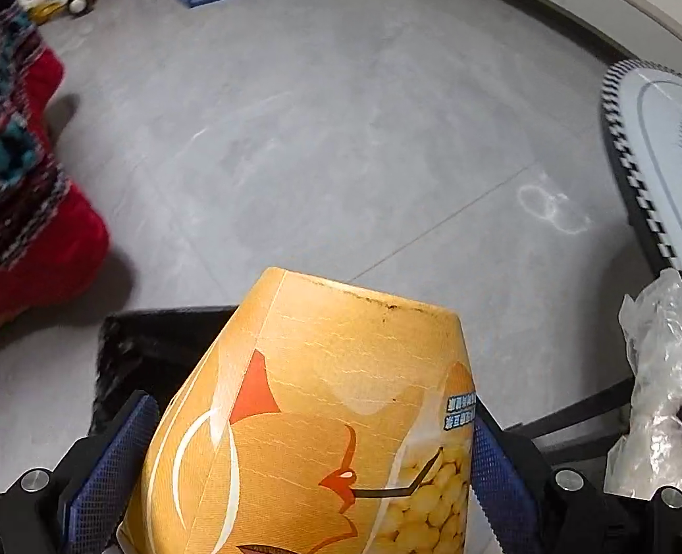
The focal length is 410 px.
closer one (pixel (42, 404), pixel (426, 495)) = pixel (426, 495)
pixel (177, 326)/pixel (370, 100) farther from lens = pixel (370, 100)
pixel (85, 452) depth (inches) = 2.8
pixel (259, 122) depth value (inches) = 35.2
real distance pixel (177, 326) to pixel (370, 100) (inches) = 30.2
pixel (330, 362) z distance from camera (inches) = 3.1
